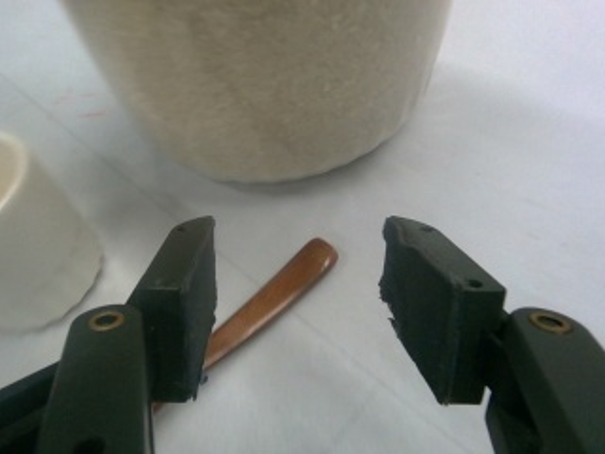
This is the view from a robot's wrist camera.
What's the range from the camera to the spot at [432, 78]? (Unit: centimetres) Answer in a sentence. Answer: I'd estimate 25.5 centimetres.
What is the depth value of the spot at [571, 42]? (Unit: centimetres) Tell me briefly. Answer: Maybe 26.1 centimetres.
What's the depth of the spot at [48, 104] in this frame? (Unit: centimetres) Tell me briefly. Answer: Approximately 28.3 centimetres.
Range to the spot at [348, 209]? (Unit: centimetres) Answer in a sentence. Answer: The spot at [348, 209] sits about 20.4 centimetres away.
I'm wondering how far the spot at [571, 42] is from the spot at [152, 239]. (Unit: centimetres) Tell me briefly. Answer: ~27.1 centimetres
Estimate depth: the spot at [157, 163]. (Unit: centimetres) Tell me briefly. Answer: Estimated at 23.6 centimetres.
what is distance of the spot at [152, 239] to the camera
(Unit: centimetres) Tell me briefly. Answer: Close to 20.4 centimetres.
